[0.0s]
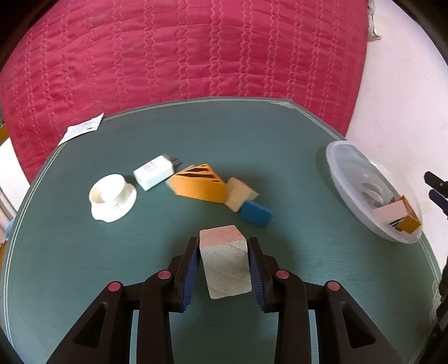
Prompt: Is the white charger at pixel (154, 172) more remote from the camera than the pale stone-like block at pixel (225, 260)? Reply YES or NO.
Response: YES.

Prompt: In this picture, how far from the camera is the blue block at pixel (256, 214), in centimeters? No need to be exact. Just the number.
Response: 16

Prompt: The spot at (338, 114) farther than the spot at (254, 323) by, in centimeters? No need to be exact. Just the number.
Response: 55

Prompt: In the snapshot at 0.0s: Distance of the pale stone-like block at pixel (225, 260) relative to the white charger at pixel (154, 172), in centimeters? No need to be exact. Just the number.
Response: 14

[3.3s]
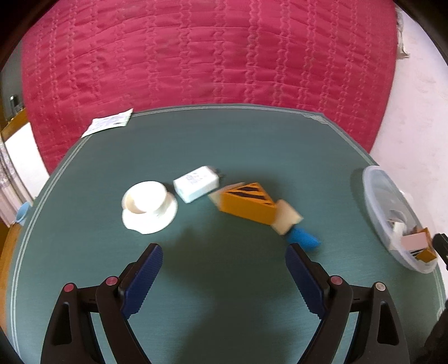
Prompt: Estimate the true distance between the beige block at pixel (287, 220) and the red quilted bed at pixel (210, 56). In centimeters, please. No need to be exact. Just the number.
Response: 49

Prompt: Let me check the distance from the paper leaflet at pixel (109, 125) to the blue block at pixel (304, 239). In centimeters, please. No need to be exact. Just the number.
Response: 50

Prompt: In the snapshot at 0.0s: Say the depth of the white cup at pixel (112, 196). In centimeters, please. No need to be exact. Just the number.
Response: 17

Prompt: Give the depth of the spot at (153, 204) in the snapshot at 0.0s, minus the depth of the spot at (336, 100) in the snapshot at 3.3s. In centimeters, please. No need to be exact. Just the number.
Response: -31

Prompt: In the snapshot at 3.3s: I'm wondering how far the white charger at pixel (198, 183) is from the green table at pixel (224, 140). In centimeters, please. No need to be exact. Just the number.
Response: 15

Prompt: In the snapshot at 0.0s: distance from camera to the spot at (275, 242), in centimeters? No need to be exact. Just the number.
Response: 16

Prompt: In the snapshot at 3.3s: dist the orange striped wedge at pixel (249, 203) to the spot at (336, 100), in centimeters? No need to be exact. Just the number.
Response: 66

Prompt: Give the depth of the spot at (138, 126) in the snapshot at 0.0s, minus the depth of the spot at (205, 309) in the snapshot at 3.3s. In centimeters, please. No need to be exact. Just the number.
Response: 21

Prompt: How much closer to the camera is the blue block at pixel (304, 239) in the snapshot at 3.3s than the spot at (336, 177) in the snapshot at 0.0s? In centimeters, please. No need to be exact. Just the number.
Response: 3

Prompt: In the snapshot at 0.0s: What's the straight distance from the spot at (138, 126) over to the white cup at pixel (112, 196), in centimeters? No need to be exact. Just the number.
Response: 24

